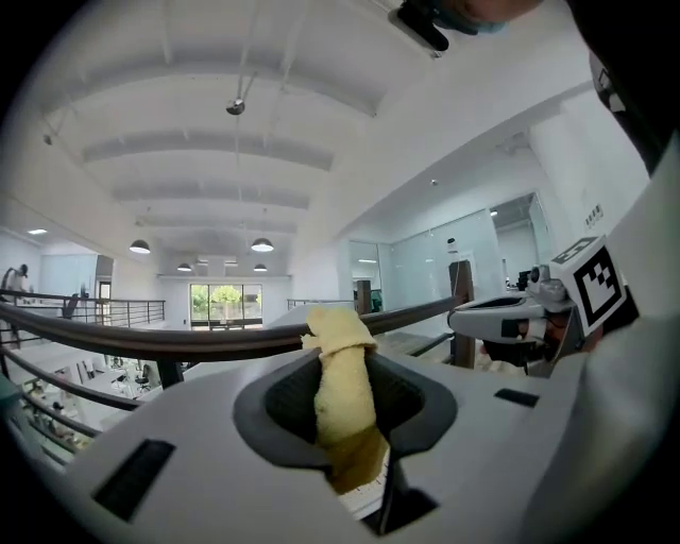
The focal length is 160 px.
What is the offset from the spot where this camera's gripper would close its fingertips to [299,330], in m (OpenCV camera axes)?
(-0.128, 0.125, 0.335)

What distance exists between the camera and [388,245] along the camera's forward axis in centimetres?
416.7

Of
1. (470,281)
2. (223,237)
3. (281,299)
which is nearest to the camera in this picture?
(470,281)

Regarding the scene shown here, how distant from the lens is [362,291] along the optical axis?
2.217 metres

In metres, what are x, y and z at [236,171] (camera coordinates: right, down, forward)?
(-2.137, -2.041, 2.648)

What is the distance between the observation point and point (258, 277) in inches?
220.61

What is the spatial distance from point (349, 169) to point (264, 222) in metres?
3.296

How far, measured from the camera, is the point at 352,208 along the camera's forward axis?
93.12 inches

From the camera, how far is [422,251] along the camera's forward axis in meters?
3.368

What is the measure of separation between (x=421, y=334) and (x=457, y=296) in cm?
283.0

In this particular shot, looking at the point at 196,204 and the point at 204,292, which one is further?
the point at 204,292

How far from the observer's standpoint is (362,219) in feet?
7.659

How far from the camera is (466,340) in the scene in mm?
948

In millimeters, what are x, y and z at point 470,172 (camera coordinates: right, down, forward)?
(2417, -1822, 2208)

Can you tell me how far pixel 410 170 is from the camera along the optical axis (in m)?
1.398

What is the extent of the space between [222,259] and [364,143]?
5.448 metres

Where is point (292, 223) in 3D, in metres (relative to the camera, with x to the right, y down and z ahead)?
(-1.545, -1.528, 4.988)

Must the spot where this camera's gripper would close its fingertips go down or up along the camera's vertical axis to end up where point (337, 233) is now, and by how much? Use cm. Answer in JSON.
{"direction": "up", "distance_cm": 71.9}

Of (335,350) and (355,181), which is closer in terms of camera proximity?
(335,350)

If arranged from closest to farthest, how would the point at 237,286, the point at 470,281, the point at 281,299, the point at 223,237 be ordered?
the point at 470,281, the point at 223,237, the point at 237,286, the point at 281,299

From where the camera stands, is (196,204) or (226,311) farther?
(226,311)

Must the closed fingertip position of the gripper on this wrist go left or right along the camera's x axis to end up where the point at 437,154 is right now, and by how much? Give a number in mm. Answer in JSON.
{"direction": "right", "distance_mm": 862}

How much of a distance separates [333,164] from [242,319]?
5739mm

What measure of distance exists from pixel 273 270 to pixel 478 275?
6197 mm

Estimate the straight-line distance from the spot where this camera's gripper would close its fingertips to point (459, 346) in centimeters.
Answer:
125.9

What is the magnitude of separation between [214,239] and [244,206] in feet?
6.916

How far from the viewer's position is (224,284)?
16.044ft
